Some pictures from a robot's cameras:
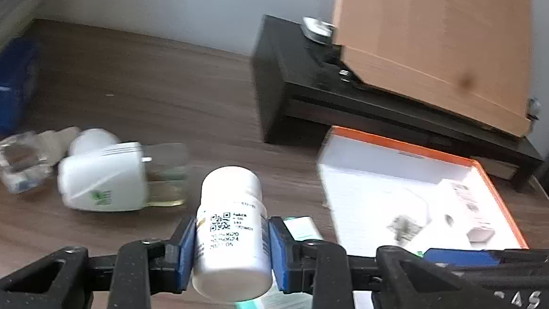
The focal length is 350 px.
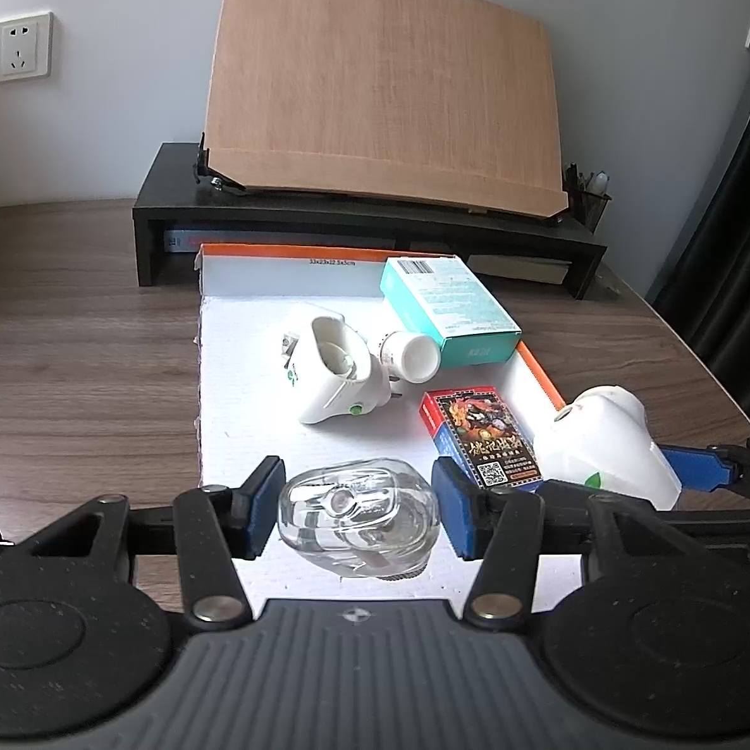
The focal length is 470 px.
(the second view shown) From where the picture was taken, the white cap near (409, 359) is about 304 mm away.
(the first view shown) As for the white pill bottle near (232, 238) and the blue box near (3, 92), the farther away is the blue box.
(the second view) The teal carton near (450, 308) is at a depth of 333 mm.
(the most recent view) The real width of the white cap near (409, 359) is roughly 41 mm.
